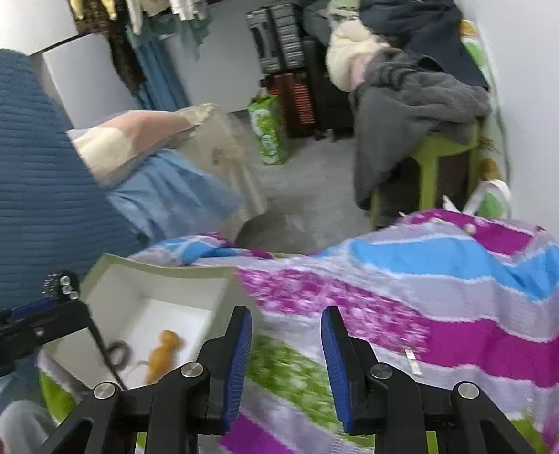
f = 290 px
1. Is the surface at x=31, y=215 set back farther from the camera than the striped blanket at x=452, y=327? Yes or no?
yes
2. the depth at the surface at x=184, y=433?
5.4 centimetres
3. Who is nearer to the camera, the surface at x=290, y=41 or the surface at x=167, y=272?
the surface at x=167, y=272
